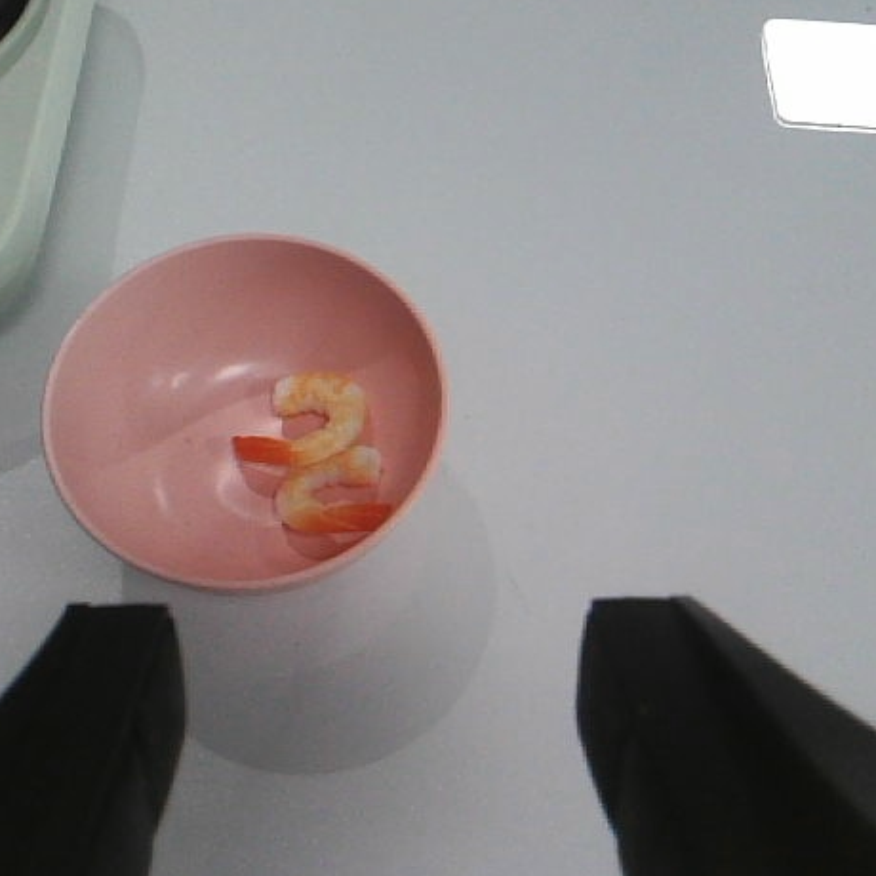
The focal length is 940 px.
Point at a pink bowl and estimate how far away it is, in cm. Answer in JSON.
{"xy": [168, 364], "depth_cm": 36.0}
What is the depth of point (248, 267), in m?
0.353
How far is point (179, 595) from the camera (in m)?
0.346
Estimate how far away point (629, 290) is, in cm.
40.8
